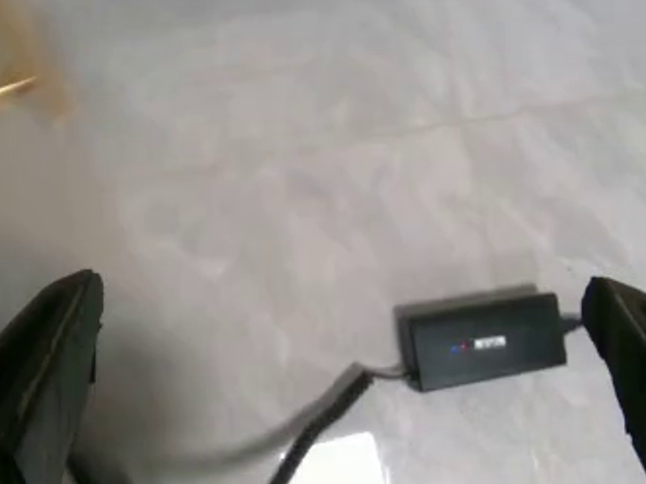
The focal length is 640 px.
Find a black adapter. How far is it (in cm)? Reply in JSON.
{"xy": [479, 338], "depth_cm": 77.2}
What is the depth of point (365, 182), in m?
0.815
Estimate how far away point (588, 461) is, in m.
0.845
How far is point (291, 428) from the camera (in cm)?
79.3
